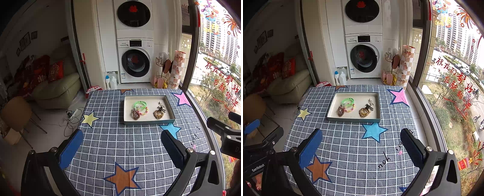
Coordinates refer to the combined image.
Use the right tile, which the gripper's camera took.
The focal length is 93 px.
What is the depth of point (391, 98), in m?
0.596
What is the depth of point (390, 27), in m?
1.066
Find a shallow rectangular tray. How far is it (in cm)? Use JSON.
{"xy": [353, 119], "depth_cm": 47.1}
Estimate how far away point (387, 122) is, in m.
0.474
